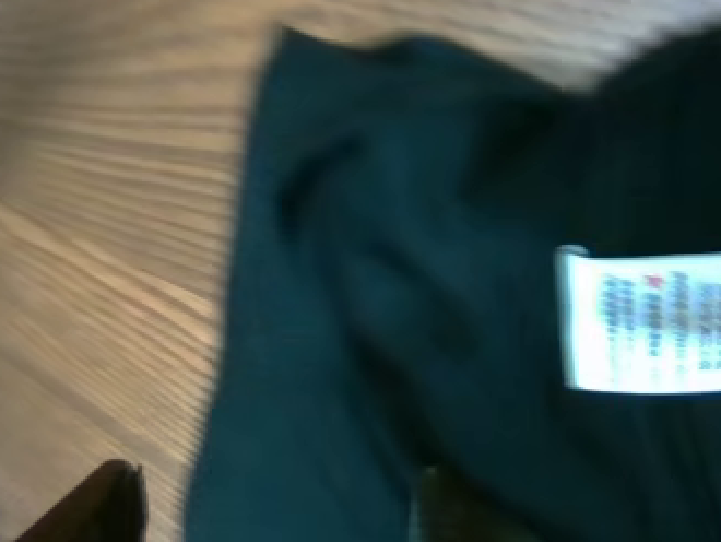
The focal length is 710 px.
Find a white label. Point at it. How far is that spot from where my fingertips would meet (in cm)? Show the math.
Where the fingertips would meet: at (274, 500), depth: about 9.5 cm
White label: at (687, 313), depth: about 18.1 cm
Forward = object depth - fingertip depth = 18.1 - 9.5 = 8.6 cm
Right of the fingertips: about 10.6 cm
Down from the fingertips: about -1.6 cm
Straight-line distance = sqrt(forward^2 + right^2 + down^2) = sqrt(8.6^2 + 10.6^2 + (-1.6)^2) = 13.7 cm
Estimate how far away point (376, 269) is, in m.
0.235
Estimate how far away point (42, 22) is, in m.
0.323
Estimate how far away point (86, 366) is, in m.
0.328
